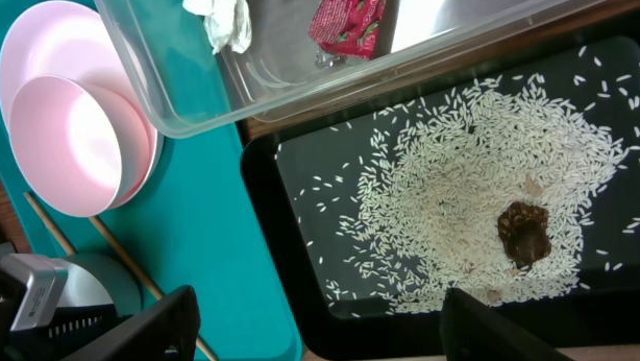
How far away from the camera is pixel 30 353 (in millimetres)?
224

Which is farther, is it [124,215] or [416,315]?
[124,215]

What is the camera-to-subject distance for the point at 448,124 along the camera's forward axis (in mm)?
235

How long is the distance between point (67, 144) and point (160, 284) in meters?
0.17

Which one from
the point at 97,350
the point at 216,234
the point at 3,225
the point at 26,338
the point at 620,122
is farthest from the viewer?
the point at 3,225

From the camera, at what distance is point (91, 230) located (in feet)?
1.20

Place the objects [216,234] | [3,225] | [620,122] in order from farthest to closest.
[3,225] → [216,234] → [620,122]

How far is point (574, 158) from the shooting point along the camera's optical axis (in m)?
0.22

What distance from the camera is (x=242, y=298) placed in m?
0.33

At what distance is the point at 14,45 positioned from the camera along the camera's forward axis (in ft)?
1.01

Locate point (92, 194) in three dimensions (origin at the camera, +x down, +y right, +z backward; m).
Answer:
(0.014, -0.224, -0.329)

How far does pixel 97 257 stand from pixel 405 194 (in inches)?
12.40

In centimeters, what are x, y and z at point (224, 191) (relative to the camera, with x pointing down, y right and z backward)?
(1.0, -8.6, -30.4)

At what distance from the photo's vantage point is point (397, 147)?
24.9 centimetres

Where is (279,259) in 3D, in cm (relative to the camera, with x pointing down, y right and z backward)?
(6.5, -3.3, -28.1)

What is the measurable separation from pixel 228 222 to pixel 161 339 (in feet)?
0.80

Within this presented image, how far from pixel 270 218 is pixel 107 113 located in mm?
150

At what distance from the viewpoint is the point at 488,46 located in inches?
8.50

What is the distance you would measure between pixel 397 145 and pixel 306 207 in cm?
9.0

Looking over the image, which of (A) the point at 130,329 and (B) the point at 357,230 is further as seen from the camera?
(B) the point at 357,230

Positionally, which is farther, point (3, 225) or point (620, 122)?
point (3, 225)

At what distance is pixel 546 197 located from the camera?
0.748 feet

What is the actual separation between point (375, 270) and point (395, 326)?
0.05m
